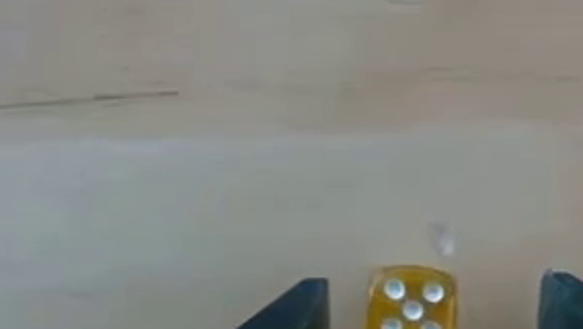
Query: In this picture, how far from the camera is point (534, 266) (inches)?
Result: Approximately 4.5 inches.
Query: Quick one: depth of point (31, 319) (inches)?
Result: Point (31, 319) sits about 4.8 inches away.
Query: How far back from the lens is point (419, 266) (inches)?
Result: It's roughly 4.6 inches from the lens.
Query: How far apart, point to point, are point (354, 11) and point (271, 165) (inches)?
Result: Estimated: 1.4 inches.
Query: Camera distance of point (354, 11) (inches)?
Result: Estimated at 5.4 inches.
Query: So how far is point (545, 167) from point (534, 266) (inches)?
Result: I'd say 0.8 inches.
